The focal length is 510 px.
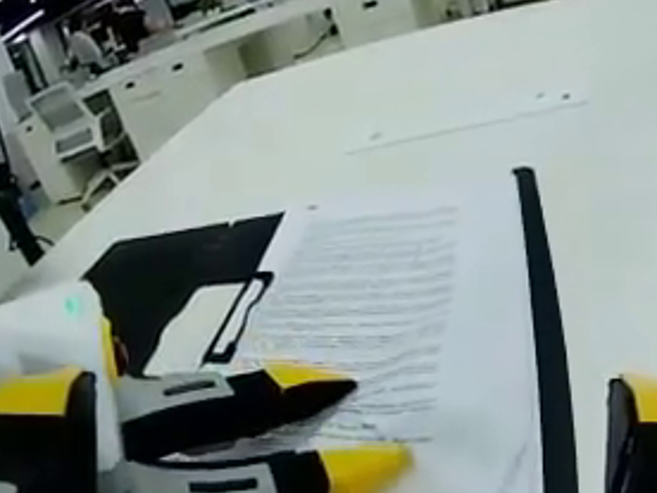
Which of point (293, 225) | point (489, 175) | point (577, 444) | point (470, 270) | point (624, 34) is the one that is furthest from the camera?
point (624, 34)

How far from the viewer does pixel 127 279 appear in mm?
500

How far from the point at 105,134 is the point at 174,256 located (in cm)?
304.3

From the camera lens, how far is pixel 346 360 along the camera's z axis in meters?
0.290

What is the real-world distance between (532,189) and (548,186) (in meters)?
0.014

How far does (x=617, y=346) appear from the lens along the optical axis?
0.758 ft

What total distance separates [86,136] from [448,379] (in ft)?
11.110

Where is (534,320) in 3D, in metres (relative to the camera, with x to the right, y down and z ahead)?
(0.116, 0.045, 0.268)

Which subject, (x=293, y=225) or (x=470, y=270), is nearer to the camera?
(x=470, y=270)

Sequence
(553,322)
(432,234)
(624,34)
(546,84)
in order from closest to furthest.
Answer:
(553,322), (432,234), (546,84), (624,34)

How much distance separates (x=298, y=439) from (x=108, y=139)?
332.9 cm

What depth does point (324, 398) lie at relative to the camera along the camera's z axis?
0.848 ft

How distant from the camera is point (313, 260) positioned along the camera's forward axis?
0.392 m

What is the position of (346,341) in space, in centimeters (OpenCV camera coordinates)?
(1.1, 5.8, 30.4)

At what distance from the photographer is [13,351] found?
0.453 feet

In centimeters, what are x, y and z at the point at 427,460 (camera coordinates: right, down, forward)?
(4.4, 9.9, 21.3)

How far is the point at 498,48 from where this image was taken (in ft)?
2.389

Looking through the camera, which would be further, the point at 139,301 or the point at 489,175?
the point at 139,301

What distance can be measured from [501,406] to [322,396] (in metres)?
0.091

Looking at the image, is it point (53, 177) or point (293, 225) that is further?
point (53, 177)

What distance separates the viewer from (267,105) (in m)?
0.908

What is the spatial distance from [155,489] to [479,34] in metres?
0.898

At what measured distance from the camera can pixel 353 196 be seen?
1.557 feet
